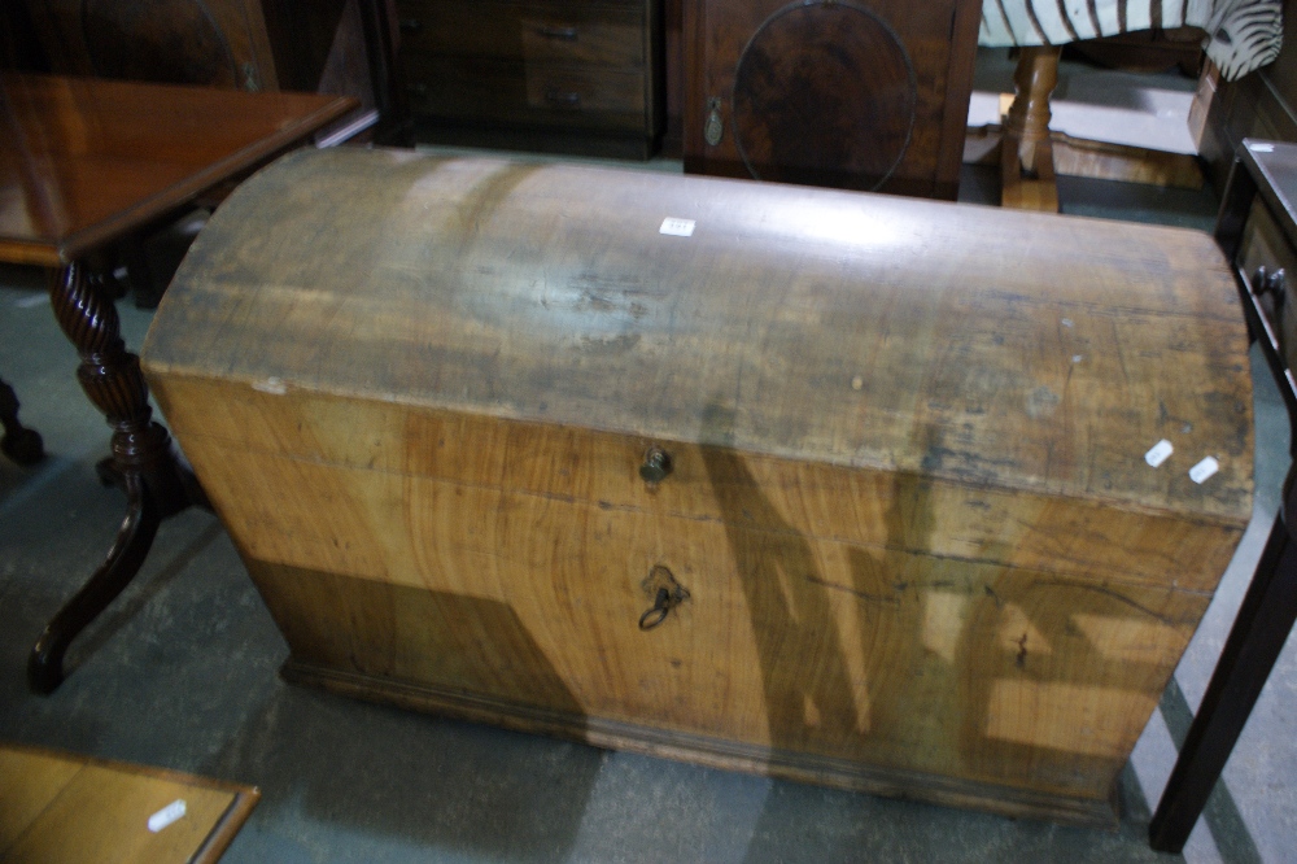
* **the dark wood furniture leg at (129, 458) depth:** 174 cm
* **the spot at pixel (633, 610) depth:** 138 cm
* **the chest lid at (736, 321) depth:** 126 cm
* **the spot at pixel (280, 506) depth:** 142 cm
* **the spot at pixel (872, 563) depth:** 126 cm
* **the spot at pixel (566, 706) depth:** 153 cm
